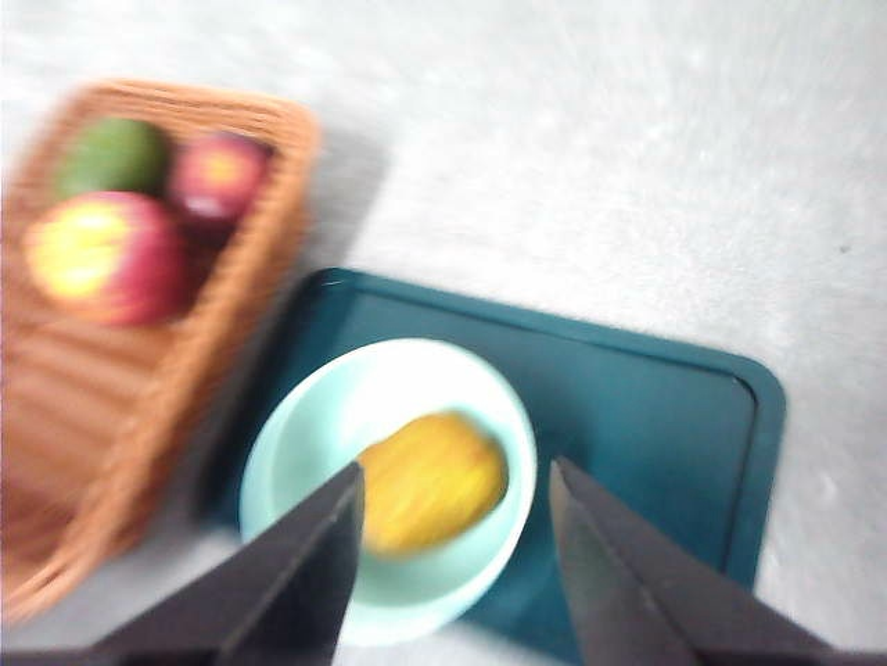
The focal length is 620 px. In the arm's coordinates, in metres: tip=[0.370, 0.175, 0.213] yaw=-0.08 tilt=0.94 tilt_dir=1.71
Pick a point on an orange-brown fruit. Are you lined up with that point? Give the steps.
Orange-brown fruit: pixel (431, 480)
Going straight down, the gripper lands at: (568, 604)
Error right in the image ≈ -0.048 m
Error up in the image ≈ 0.043 m
Image right, in the arm's axes = (cos(yaw), sin(yaw)) = (cos(-0.08), sin(-0.08)) = (0.997, -0.080)
Image up, in the arm's axes = (-sin(yaw), cos(yaw)) = (0.080, 0.997)
Move = error right × image right + error up × image up = -0.048 × (0.997, -0.080) + 0.043 × (0.080, 0.997) = (-0.044, 0.047) m
Goal = tip + move = (0.370, 0.175) + (-0.044, 0.047) = (0.326, 0.222) m
Length of the move = √((-0.044)² + 0.047²) = 0.064 m
Lined up (within 0.02 m)? 0.064 ≥ 0.02, so no
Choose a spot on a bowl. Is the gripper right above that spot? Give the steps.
Bowl: pixel (298, 465)
Going straight down, the gripper lands at: (568, 604)
Error right in the image ≈ -0.112 m
Error up in the image ≈ 0.055 m
Image right, in the arm's axes = (cos(yaw), sin(yaw)) = (cos(-0.08), sin(-0.08)) = (0.997, -0.080)
Image up, in the arm's axes = (-sin(yaw), cos(yaw)) = (0.080, 0.997)
Move = error right × image right + error up × image up = -0.112 × (0.997, -0.080) + 0.055 × (0.080, 0.997) = (-0.107, 0.064) m
Goal = tip + move = (0.370, 0.175) + (-0.107, 0.064) = (0.263, 0.239) m
Length of the move = √((-0.107)² + 0.064²) = 0.125 m
Lined up (within 0.02 m)? 0.125 ≥ 0.02, so no
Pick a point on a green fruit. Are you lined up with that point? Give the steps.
Green fruit: pixel (118, 156)
Going straight down, the gripper lands at: (568, 604)
Error right in the image ≈ -0.228 m
Error up in the image ≈ 0.232 m
Image right, in the arm's axes = (cos(yaw), sin(yaw)) = (cos(-0.08), sin(-0.08)) = (0.997, -0.080)
Image up, in the arm's axes = (-sin(yaw), cos(yaw)) = (0.080, 0.997)
Move = error right × image right + error up × image up = -0.228 × (0.997, -0.080) + 0.232 × (0.080, 0.997) = (-0.209, 0.250) m
Goal = tip + move = (0.370, 0.175) + (-0.209, 0.250) = (0.161, 0.425) m
Length of the move = √((-0.209)² + 0.250²) = 0.326 m
Lined up (within 0.02 m)? 0.326 ≥ 0.02, so no
